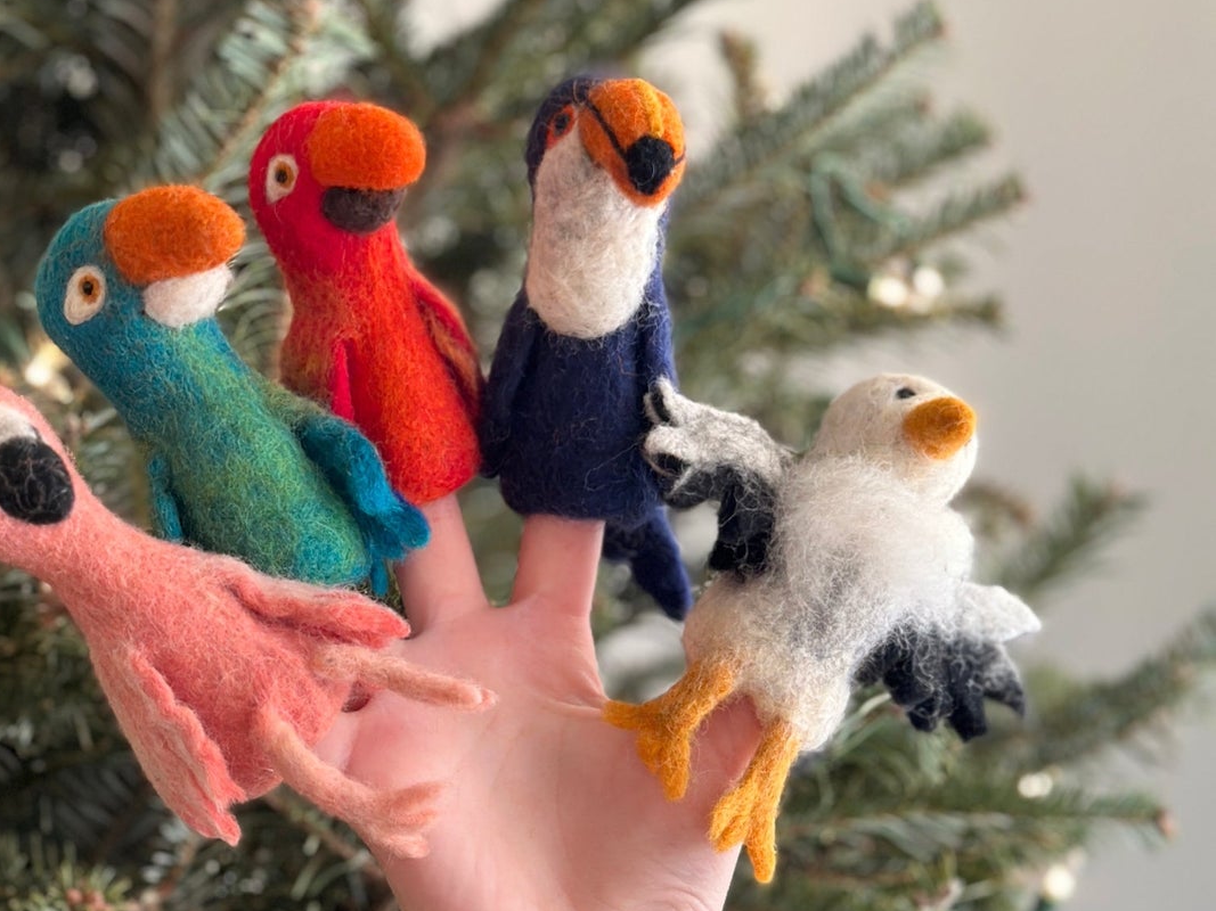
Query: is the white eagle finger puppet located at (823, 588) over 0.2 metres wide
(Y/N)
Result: N
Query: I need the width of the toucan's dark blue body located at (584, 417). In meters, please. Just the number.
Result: 0.044
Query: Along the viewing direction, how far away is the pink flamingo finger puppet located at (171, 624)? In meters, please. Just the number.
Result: 0.449
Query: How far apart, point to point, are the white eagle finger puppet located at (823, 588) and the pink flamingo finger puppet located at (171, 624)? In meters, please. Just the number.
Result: 0.135
